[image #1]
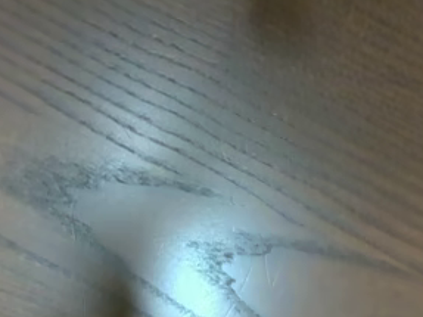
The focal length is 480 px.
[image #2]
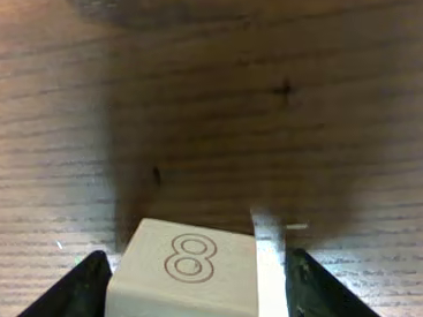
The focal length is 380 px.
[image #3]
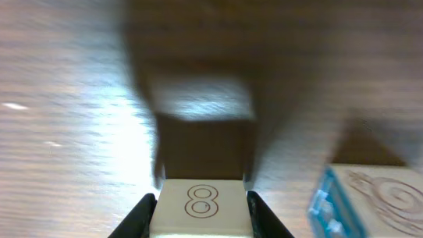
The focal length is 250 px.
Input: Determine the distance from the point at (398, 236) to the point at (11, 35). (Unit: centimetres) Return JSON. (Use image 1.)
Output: {"estimate_cm": 20.0}
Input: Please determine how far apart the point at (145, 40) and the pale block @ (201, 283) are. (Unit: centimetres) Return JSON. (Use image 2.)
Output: {"estimate_cm": 5.5}
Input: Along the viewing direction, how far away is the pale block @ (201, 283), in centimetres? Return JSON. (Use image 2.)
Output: {"estimate_cm": 7.3}
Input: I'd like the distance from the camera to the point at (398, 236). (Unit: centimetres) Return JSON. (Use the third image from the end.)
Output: {"estimate_cm": 22.8}
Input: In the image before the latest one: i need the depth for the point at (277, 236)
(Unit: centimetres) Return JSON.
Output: {"estimate_cm": 9.8}
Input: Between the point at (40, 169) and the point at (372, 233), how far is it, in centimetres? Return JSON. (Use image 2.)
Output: {"estimate_cm": 8.7}
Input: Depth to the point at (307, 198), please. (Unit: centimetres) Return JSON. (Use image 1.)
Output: {"estimate_cm": 22.6}
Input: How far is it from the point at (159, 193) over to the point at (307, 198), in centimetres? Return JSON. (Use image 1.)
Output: {"estimate_cm": 7.1}
